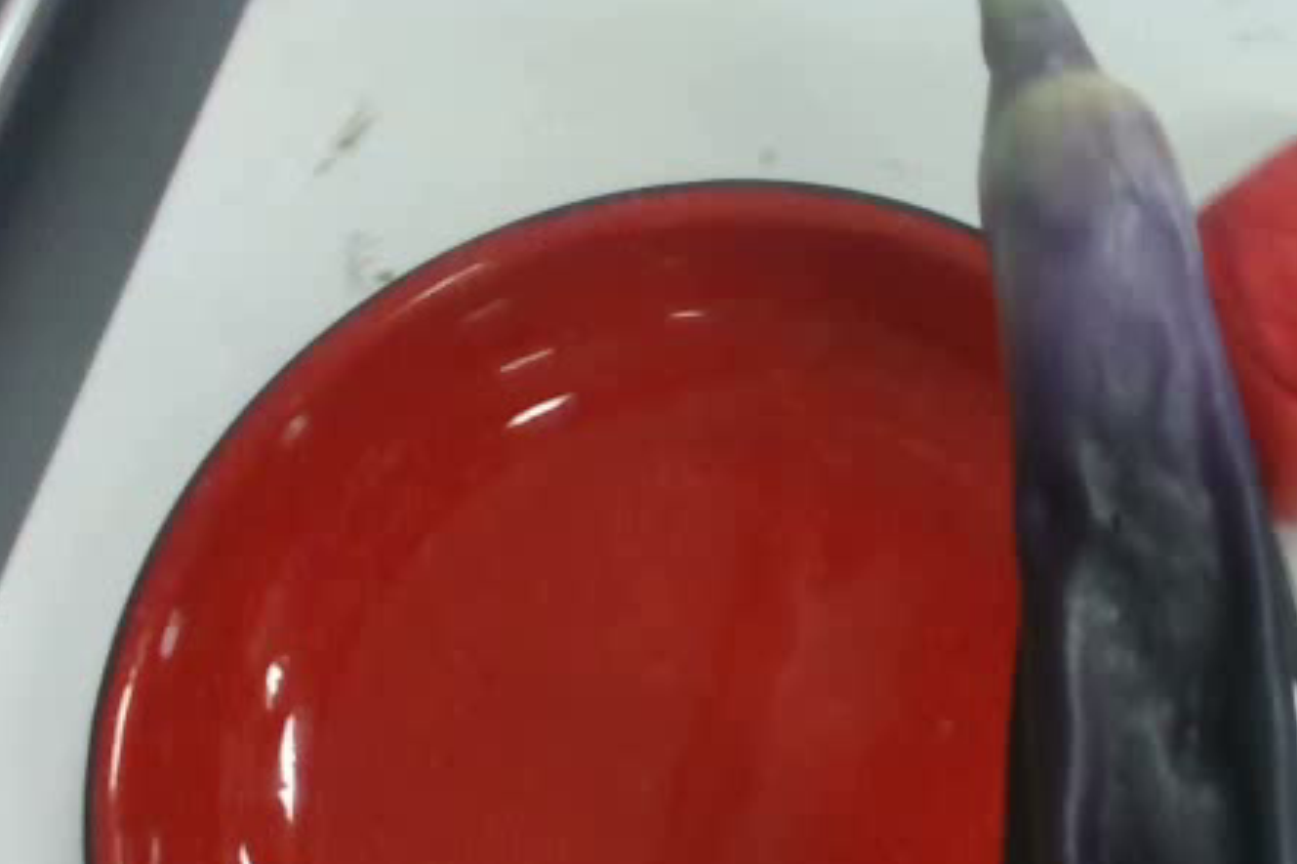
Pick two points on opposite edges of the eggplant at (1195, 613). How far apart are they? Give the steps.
Actual span ≈ 2.6 cm
Opposite edges: (1022, 621), (1294, 610)
Span in pixels = sqrt((1294 - 1022)^2 + (621 - 610)^2) = 272 px
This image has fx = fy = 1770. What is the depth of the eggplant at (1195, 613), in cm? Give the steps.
Depth = focal length * actual span / span in pixels = 1770 * 2.6 / 272 = 16.9 cm
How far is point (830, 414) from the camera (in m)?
0.38
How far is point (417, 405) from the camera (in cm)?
38.0
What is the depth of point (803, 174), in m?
0.41
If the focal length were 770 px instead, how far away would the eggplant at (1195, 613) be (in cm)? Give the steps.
Depth = focal length * actual span / span in pixels = 770 * 2.6 / 272 = 7.4 cm
